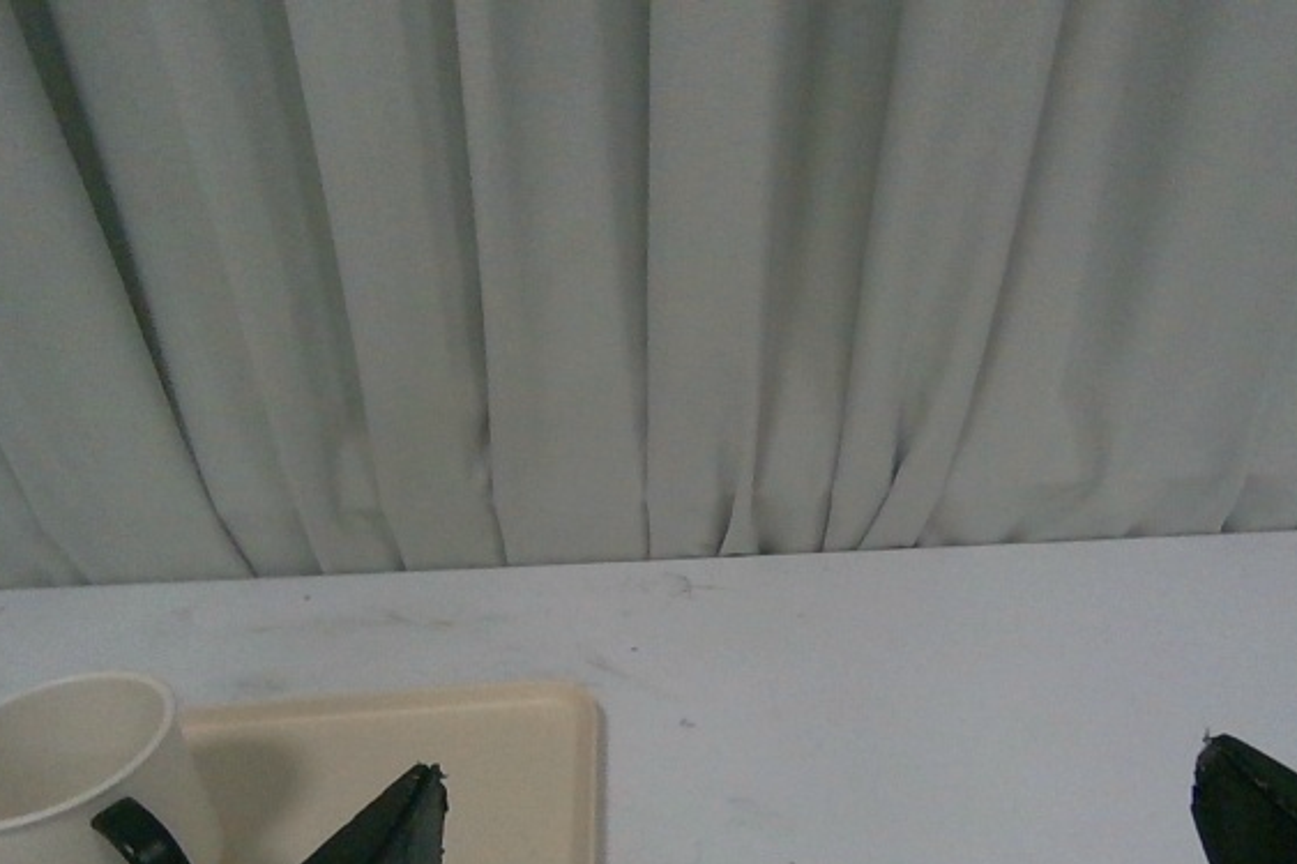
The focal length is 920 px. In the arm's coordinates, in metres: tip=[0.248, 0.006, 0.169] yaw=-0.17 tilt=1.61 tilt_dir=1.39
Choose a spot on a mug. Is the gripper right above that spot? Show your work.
Mug: pixel (93, 823)
Where the gripper would land: below the image
Offset right in the image ≈ -0.244 m
Offset up in the image ≈ 0.179 m
Image right, in the arm's axes = (cos(yaw), sin(yaw)) = (cos(-0.17), sin(-0.17)) = (0.986, -0.169)
Image up, in the arm's axes = (-sin(yaw), cos(yaw)) = (0.169, 0.986)
Move = offset right · image right + offset up · image up = -0.244 · (0.986, -0.169) + 0.179 · (0.169, 0.986) = (-0.210, 0.218) m
New position = tip + move = (0.248, 0.006) + (-0.210, 0.218) = (0.038, 0.224) m
Distance to move = √((-0.210)² + 0.218²) = 0.303 m
Lined up (within 0.02 m)? 0.303 ≥ 0.02, so no
